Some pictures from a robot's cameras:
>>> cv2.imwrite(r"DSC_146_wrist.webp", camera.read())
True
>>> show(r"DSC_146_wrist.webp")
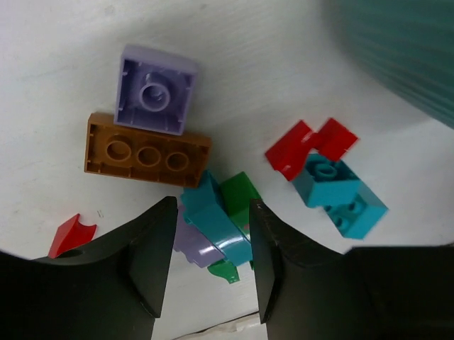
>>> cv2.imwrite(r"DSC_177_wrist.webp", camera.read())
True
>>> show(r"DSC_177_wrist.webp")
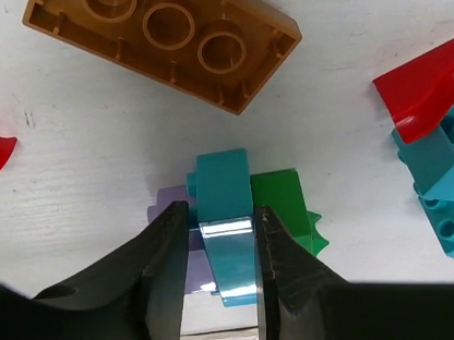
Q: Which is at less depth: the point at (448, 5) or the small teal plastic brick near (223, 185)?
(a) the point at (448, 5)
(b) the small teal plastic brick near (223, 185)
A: a
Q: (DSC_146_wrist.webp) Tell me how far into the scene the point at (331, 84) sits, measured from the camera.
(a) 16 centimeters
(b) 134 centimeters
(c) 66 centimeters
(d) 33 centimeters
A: a
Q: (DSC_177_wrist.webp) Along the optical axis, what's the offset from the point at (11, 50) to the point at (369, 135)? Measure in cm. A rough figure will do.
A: 4 centimeters
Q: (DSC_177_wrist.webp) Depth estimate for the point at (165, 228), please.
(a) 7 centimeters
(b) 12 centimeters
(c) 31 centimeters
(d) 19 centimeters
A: b
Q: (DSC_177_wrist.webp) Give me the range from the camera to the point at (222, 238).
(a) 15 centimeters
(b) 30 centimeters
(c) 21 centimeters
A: a
